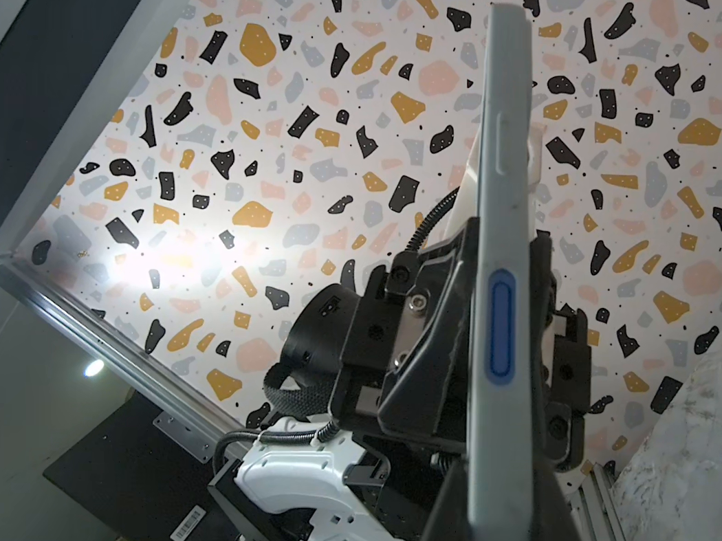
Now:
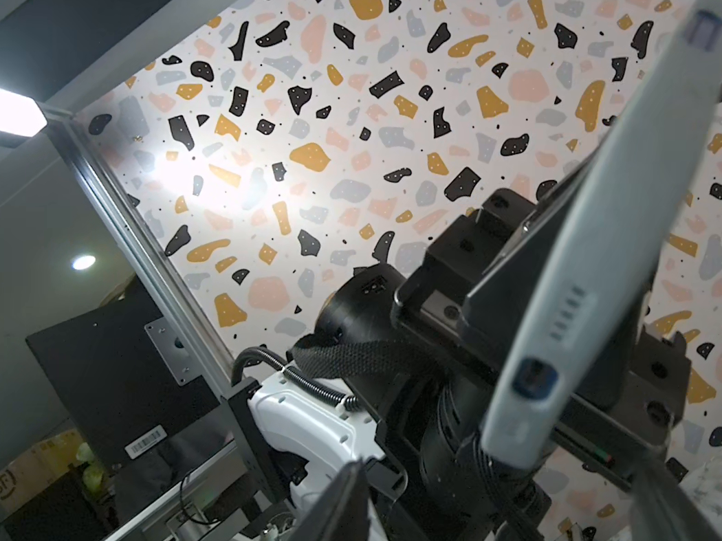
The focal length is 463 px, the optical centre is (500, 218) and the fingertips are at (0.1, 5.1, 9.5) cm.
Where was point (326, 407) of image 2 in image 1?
[304, 448]
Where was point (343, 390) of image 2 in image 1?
[315, 426]
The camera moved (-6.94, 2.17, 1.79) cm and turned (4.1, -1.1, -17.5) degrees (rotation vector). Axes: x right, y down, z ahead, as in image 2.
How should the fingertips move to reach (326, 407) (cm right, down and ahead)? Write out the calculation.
Match in image 1: (304, 448)
Lens distortion: small
Corrected for the turn = (304, 448) rotated by (-4.1, 1.1, 17.5) degrees = (241, 417)
Parallax in x = 241 - 326 = -85 px
Pixels from centre = 241 - 500 = -259 px
Depth = (focal length × move right - pixels from centre × move ahead) / parallax = (463 × (-6.94) - (-259) × 1.79) / (-85) = (-3213.22 - (-463.61)) / (-85) = -2749.61 / (-85) = 32.3 cm
Right of the camera ≈ -12.1 cm
Down from the camera ≈ 12.3 cm
From the fingertips = (right, down, depth) - fingertips = (-12.1, 12.3, 32.3) - (0.1, 5.1, 9.5) = (-12.2, 7.2, 22.8) cm
Between the fingers? no
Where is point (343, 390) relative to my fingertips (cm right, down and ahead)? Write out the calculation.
Match in image 1: (315, 426)
Lens distortion: small
Corrected for the turn = (315, 426) rotated by (-4.1, 1.1, 17.5) degrees = (260, 398)
Parallax in x = 260 - 343 = -83 px
Pixels from centre = 260 - 500 = -240 px
Depth = (focal length × move right - pixels from centre × move ahead) / parallax = (463 × (-6.94) - (-240) × 1.79) / (-83) = (-3213.22 - (-429.6)) / (-83) = -2783.62 / (-83) = 33.5 cm
Right of the camera ≈ -11.4 cm
Down from the camera ≈ 11.6 cm
From the fingertips = (right, down, depth) - fingertips = (-11.4, 11.6, 33.5) - (0.1, 5.1, 9.5) = (-11.5, 6.5, 24.0) cm
Between the fingers? no
